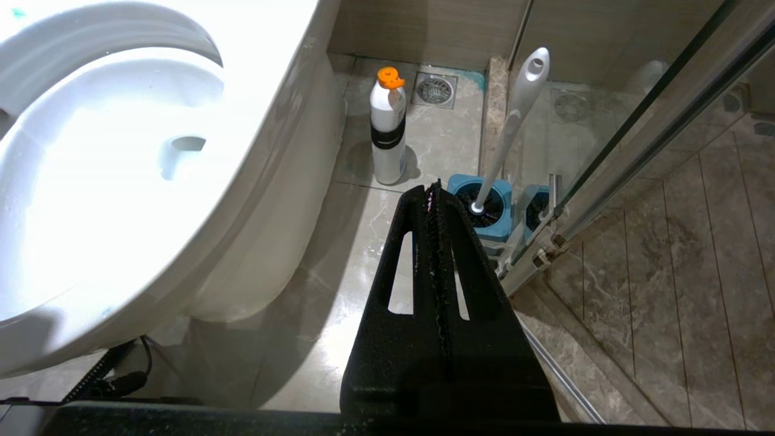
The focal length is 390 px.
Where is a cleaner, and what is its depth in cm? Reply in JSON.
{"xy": [389, 94], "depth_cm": 57.9}
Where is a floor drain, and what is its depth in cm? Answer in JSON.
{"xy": [434, 88], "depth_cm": 90.1}
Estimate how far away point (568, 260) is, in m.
0.701
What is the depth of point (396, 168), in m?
0.746
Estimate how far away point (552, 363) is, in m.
0.598
